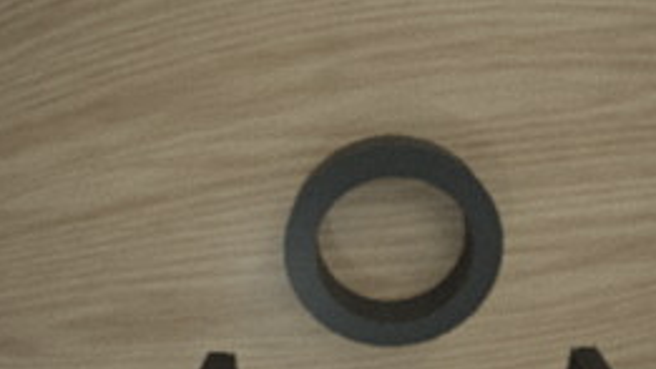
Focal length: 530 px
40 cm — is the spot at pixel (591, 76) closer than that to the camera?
Yep.

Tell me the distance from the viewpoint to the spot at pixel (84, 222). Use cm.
About 27.6 cm.

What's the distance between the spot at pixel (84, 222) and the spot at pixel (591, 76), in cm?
About 27.9 cm.

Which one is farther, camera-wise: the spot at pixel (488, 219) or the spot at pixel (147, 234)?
The spot at pixel (147, 234).

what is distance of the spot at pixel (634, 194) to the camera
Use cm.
About 25.5 cm.

